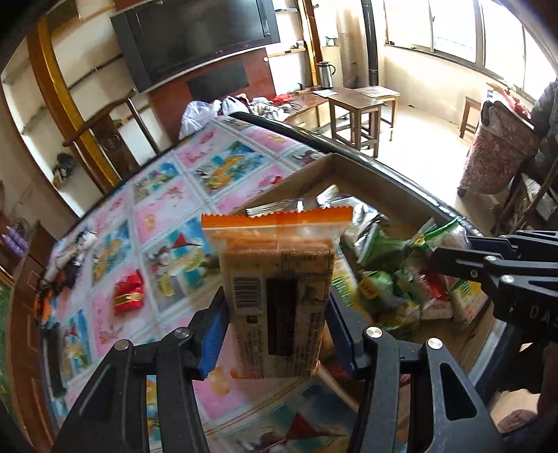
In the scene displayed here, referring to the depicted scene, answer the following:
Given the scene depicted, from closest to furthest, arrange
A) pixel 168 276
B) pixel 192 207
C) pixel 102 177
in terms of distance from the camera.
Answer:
pixel 168 276, pixel 192 207, pixel 102 177

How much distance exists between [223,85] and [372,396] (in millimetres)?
1872

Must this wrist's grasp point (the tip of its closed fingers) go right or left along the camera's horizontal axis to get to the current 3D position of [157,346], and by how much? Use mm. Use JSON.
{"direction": "left", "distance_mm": 49}

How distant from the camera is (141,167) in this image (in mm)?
526

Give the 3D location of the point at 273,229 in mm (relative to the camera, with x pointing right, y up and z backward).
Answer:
(-2, 2, -98)

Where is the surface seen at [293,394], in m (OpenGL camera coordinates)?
(0.015, -0.148, -0.158)

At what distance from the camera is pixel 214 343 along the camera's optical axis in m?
0.080

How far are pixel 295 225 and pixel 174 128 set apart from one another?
5.396 ft

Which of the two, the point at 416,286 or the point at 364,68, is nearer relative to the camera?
the point at 416,286

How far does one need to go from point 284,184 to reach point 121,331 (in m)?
0.313

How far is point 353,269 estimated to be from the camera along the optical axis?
219mm

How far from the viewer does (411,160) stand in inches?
56.01

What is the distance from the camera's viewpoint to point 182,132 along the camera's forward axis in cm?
118.3

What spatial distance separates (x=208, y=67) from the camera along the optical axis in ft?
3.918

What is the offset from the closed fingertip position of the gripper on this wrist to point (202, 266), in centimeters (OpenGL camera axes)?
(-9.8, -0.7, -13.6)

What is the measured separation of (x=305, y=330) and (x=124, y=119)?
1.692m

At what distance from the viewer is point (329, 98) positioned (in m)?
1.306

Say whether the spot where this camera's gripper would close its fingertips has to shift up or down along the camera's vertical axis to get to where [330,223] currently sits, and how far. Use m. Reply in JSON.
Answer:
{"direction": "up", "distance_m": 0.040}

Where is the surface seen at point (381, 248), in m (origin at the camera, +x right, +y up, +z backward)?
(0.104, -0.014, -0.198)

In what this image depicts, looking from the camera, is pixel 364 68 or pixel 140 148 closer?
pixel 140 148

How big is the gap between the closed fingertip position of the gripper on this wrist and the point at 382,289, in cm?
8.8

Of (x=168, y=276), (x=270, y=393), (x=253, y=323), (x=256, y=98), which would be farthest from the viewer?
(x=256, y=98)

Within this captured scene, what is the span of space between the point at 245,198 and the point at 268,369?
10.34 inches

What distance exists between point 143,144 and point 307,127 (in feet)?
4.407

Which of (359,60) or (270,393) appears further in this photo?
(359,60)

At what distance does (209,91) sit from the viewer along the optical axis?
1.324m

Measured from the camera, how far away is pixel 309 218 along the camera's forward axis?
9.9 cm
